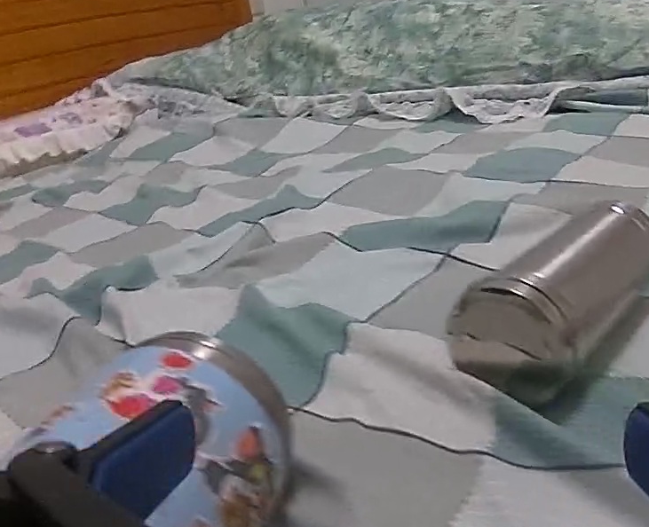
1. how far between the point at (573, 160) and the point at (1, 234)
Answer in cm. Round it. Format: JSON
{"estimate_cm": 67}
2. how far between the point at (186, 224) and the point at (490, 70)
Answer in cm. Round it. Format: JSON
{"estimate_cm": 61}
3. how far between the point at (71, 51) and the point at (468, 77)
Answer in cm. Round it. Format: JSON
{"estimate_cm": 114}
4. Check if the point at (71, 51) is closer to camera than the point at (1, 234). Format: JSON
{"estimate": false}
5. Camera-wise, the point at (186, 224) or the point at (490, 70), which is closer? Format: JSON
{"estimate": "point at (186, 224)"}
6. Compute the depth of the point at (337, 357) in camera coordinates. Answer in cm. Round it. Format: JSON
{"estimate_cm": 35}
